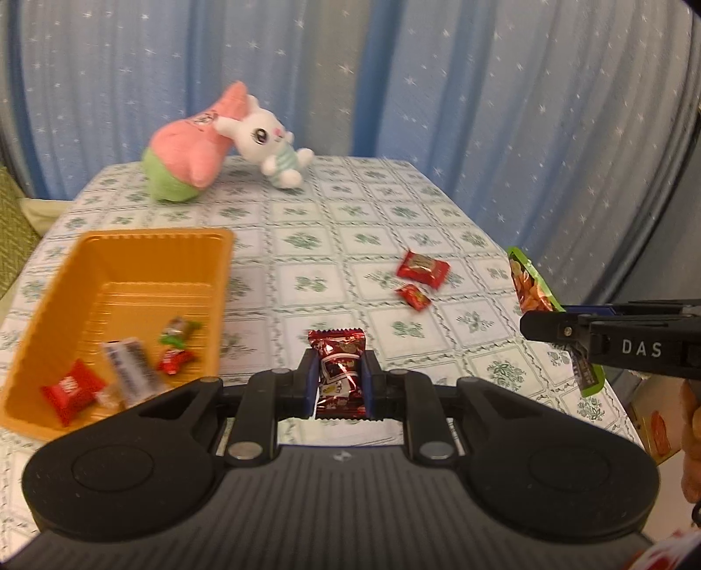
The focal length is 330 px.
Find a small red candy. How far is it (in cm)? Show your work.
Position in the image: (414, 298)
Opposite edges: (402, 286), (425, 308)
Apparent span = sqrt((425 - 402)^2 + (308 - 286)^2) = 32 px
Actual span: about 4.1 cm
Distance = focal length * actual span / apparent span = 330 * 4.1 / 32 = 42.3 cm
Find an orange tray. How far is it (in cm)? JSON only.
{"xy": [132, 250], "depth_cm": 34.3}
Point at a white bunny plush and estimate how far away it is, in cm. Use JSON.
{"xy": [267, 140], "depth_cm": 52.6}
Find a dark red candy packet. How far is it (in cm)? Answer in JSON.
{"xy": [340, 371], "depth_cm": 14.6}
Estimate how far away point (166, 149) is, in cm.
45.3
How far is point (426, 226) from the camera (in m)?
0.566
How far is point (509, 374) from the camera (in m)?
0.339
